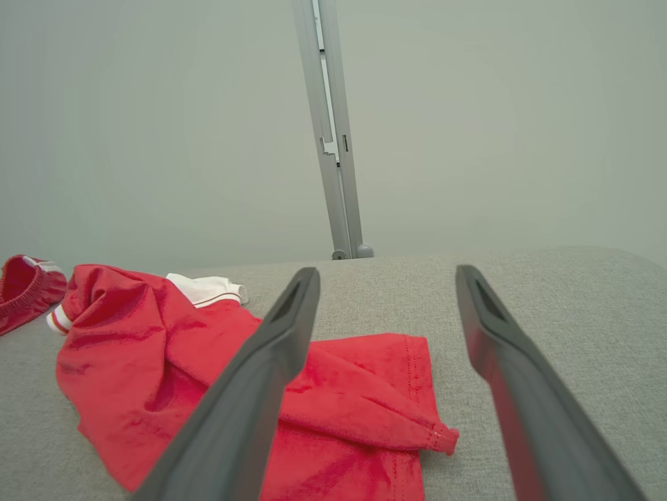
Which sits in front relative to the camera, the spot at pixel (661, 442) or the spot at pixel (17, 404)?
=> The spot at pixel (661, 442)
How far apart are the spot at pixel (33, 240) and the spot at pixel (17, 404) in real space, point to point?
=> 81.5 cm
Does the spot at pixel (33, 240) fall at a range of less than 42 cm from the camera?
=> No
What's the depth of the spot at pixel (475, 27) in this frame?
=> 61.1 cm
How much distance separates the camera from the spot at pixel (624, 243)?
=> 72.8 cm
Could you estimate how far the spot at pixel (461, 150) is from the camera?
=> 70.9 cm
